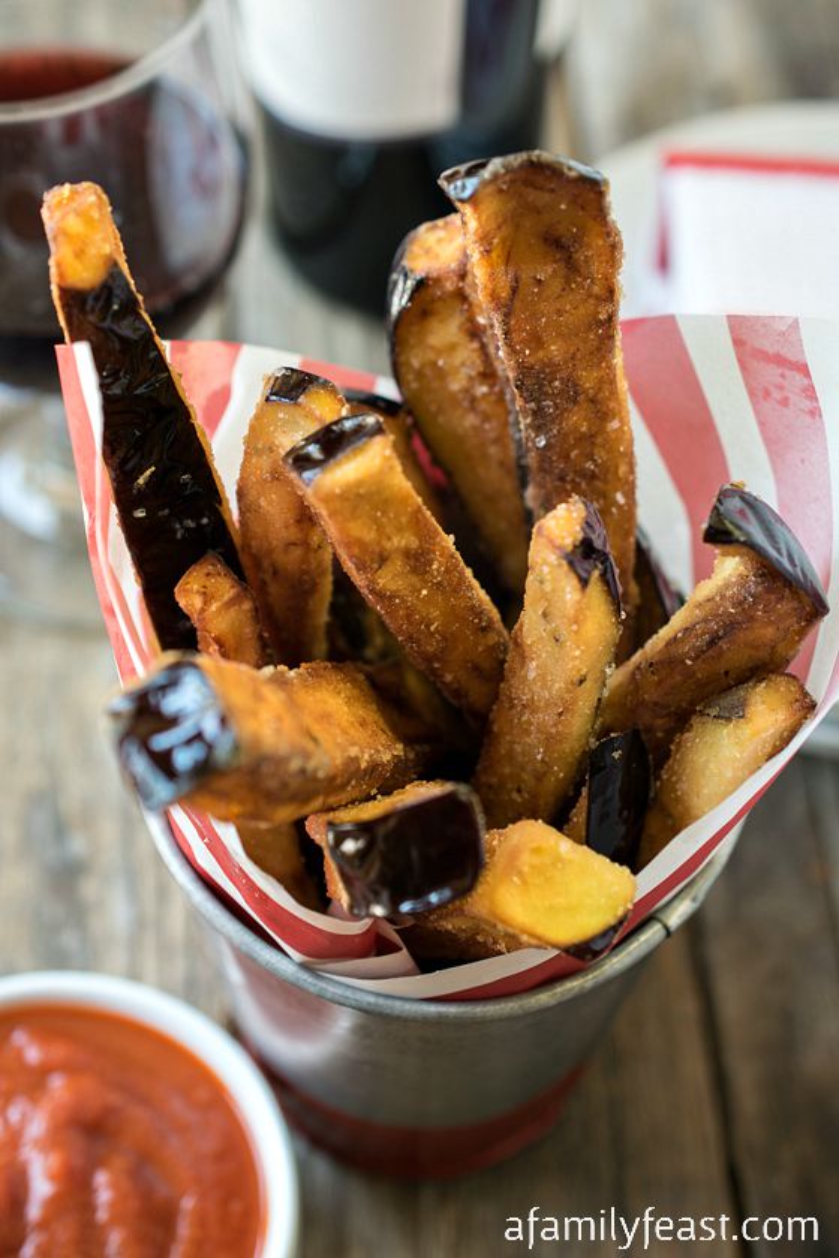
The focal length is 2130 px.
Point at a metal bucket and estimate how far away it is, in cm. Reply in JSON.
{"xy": [421, 1047], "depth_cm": 38.9}
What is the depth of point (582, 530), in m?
0.34
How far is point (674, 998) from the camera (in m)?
0.50
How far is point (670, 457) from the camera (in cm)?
42.5
